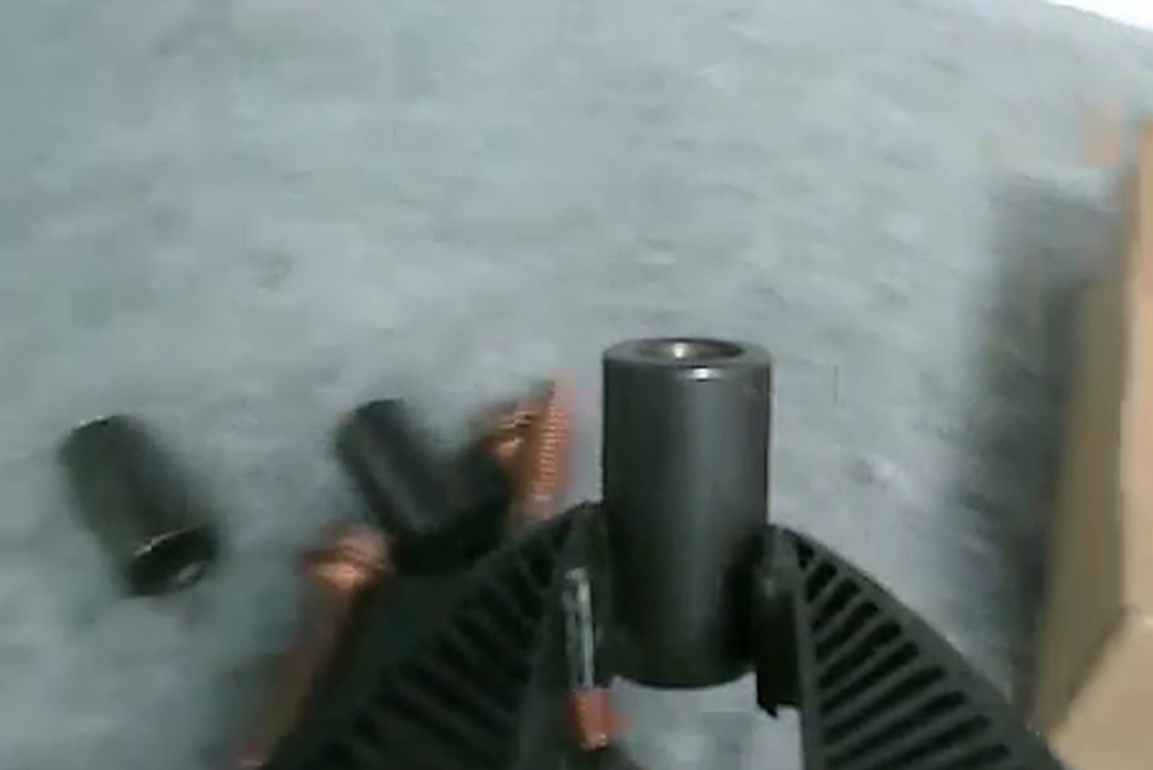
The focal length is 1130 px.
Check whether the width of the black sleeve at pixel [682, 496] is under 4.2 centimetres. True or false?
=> True
